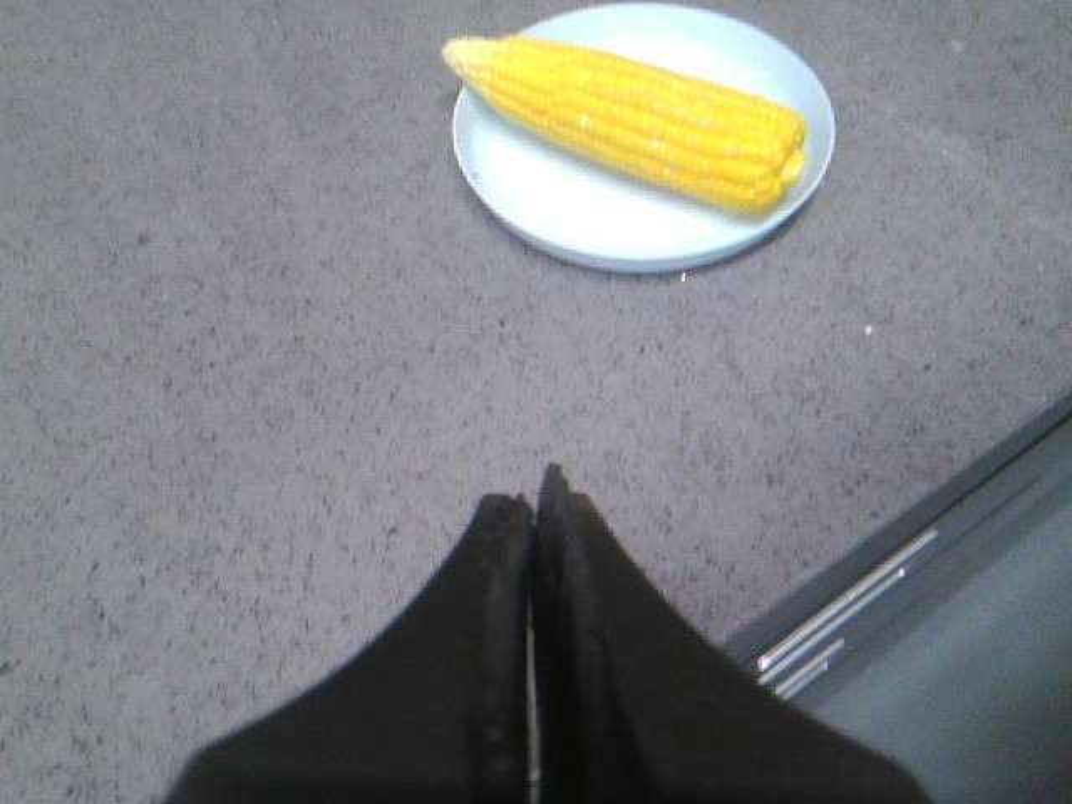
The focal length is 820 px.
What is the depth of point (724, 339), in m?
0.348
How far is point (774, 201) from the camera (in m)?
0.368
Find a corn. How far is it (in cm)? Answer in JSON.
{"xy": [709, 141], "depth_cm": 35.6}
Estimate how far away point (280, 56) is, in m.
0.478
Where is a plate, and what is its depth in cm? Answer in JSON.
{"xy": [566, 205], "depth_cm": 39.1}
